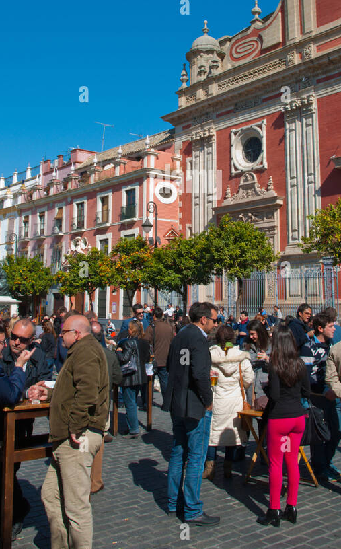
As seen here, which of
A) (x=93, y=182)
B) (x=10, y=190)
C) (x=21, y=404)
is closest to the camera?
(x=21, y=404)

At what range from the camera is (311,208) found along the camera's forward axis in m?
24.0

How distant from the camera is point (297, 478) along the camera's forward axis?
5111 millimetres

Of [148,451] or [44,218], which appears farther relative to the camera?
[44,218]

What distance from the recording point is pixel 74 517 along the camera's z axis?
160 inches

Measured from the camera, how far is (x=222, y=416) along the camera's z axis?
631 cm

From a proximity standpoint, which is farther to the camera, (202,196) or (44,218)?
(44,218)

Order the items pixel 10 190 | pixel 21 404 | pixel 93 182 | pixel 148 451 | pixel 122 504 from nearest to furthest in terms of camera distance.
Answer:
pixel 21 404, pixel 122 504, pixel 148 451, pixel 93 182, pixel 10 190

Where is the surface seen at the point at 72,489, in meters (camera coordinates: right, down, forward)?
(-0.67, 1.47, 4.12)

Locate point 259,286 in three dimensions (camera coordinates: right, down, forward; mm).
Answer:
(3989, 490, 25365)

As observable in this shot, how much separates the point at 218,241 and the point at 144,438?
1590 cm

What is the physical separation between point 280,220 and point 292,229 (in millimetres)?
1003

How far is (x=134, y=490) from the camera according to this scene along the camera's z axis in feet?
20.0

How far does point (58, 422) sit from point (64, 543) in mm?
835

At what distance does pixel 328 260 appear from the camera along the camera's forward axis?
21.9 metres

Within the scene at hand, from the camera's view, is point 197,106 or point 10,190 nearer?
point 197,106

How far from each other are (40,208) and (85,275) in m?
14.0

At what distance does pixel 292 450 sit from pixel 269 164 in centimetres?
2261

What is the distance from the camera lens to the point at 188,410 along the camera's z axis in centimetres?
515

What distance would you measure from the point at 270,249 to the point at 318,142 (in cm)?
515

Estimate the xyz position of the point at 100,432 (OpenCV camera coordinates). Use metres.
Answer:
(-0.52, 1.16, 4.38)

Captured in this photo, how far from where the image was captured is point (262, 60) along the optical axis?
26834mm

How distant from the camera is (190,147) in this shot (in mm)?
31364
